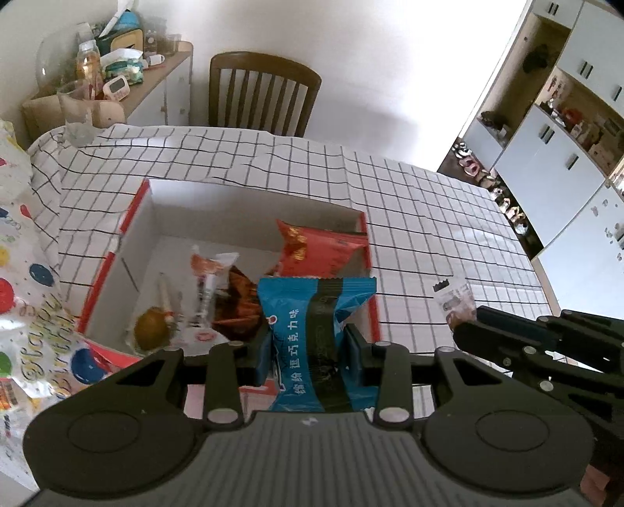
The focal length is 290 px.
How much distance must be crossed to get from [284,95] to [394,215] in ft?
2.599

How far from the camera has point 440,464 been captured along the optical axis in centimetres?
4.2

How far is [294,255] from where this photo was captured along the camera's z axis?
29.2 centimetres

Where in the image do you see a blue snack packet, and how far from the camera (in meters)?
[312, 312], 0.128 meters

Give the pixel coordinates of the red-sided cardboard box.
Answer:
(249,203)

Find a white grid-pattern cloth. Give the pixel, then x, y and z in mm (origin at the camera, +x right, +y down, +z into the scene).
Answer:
(409, 218), at (196, -78, 540)

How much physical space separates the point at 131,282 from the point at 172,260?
0.076 m

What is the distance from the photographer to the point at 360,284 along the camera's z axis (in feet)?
0.446

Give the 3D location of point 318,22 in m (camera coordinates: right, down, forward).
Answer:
(0.039, -0.890, 0.832)

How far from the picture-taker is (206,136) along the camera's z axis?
21.46 inches

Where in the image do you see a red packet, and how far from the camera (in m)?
[319,250], 0.289 m

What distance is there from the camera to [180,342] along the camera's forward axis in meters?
0.278

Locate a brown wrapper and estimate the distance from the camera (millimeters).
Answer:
(238, 308), 296 millimeters

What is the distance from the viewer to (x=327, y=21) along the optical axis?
82.6 centimetres

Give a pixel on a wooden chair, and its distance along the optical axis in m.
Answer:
[265, 94], 1.045 m

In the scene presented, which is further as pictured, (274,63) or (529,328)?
(274,63)

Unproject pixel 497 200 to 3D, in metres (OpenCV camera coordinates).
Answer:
(1.714, -0.533, 2.210)

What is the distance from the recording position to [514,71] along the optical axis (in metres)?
1.956

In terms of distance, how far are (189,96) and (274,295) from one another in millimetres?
1224

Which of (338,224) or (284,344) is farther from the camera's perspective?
(338,224)

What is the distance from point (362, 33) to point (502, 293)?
3.382ft

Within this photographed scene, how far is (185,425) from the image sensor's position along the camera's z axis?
0.176 feet

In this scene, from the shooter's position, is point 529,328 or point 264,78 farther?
point 264,78
